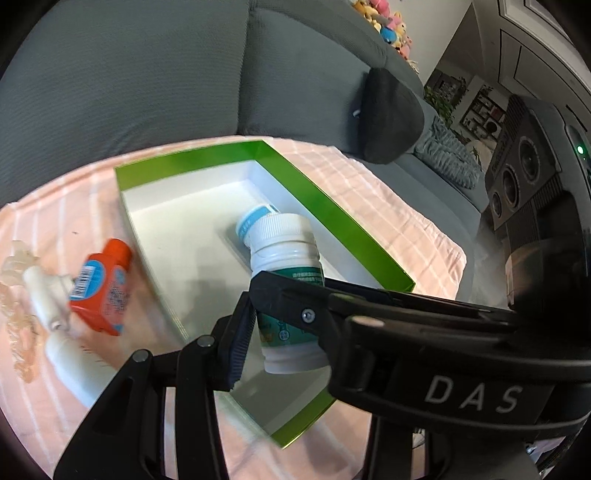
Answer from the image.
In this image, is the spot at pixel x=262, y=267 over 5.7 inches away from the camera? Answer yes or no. No.
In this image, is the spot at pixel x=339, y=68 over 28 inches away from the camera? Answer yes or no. No.
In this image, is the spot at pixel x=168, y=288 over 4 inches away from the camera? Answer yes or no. Yes.
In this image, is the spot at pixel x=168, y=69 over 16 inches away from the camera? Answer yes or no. No.
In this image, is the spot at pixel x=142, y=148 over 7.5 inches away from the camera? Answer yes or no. Yes.
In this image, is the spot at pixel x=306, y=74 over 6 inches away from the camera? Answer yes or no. Yes.
